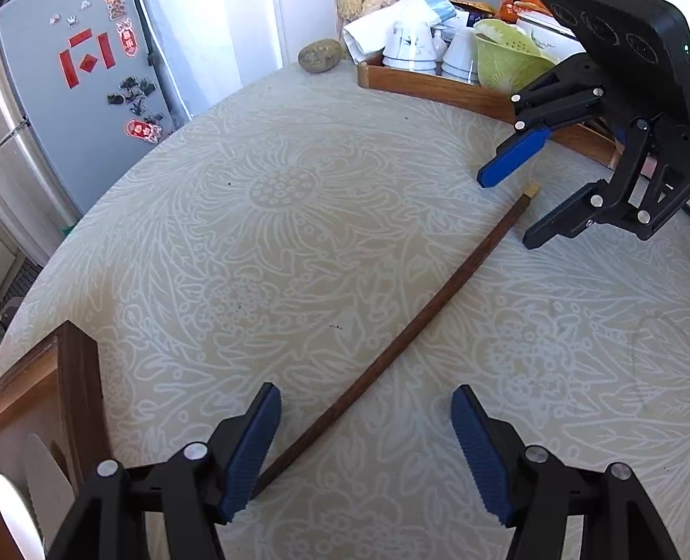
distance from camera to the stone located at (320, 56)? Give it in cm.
Close to 32.5 cm.

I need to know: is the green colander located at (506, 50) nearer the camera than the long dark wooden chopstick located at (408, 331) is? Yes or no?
No.

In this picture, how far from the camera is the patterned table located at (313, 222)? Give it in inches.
7.1 in, roughly.

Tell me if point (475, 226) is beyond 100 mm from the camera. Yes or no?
Yes.

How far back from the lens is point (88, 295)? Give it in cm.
Roughly 16.7 cm from the viewpoint.

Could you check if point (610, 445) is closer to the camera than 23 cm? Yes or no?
Yes.

